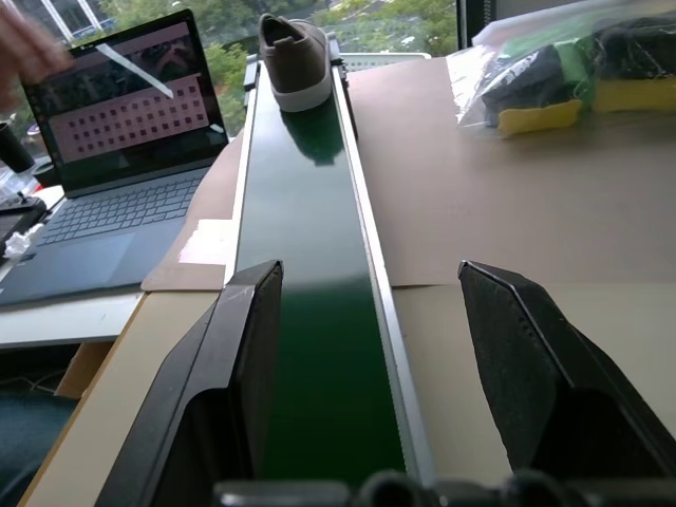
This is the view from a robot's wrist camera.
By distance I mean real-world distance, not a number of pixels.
Operator: From the spot at (278, 58), how far is the spot at (582, 377)? Use a full sentence.
Robot: As the crow flies, the spot at (278, 58) to the spot at (582, 377) is 33.9 centimetres.
Operator: From the spot at (138, 73), how far is the spot at (55, 248)? Use a full sentence.
Robot: As the crow flies, the spot at (138, 73) to the spot at (55, 248) is 28.4 centimetres.
Operator: From the spot at (613, 32), how far is the spot at (129, 331)? Use a full sentence.
Robot: As the crow flies, the spot at (613, 32) to the spot at (129, 331) is 45.1 centimetres.
Operator: Which is nearer to the camera, would you say: the spot at (582, 377) or the spot at (55, 248)? Use a full sentence.
Robot: Of the two, the spot at (582, 377) and the spot at (55, 248), the one nearest the camera is the spot at (582, 377).
